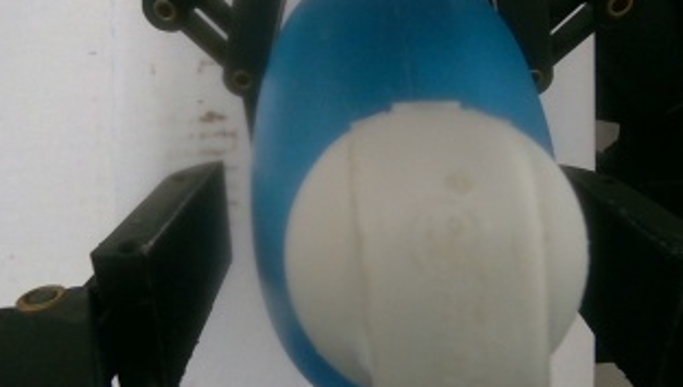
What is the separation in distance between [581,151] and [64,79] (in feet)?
1.072

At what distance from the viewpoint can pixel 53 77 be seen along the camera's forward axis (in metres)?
0.293

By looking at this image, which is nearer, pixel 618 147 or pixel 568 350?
pixel 568 350

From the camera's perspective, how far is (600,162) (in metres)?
0.469

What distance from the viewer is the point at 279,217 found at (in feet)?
0.273

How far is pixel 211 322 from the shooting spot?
30.0 centimetres

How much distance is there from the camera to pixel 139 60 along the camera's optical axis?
0.961 ft

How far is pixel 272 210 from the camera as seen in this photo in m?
0.084

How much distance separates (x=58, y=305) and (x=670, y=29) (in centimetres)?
48.0

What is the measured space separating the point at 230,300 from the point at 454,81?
25.3 centimetres

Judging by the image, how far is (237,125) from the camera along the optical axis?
294 mm

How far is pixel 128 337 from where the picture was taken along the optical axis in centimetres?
7.5

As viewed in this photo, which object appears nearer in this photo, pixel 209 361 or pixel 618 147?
pixel 209 361

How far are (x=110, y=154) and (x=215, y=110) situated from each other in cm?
7.2

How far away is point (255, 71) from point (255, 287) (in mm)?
206

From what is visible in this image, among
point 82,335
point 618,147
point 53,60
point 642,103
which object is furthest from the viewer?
point 618,147

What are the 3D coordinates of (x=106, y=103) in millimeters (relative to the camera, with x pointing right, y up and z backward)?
(-147, 56, -294)

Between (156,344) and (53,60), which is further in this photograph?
(53,60)

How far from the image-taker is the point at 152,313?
0.074 metres

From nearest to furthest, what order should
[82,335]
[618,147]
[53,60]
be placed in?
[82,335], [53,60], [618,147]

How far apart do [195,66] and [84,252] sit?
0.448 ft

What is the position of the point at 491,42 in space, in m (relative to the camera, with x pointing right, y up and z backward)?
(0.028, 0.028, -0.087)

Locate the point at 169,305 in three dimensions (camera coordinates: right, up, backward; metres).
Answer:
(-0.028, -0.018, -0.079)
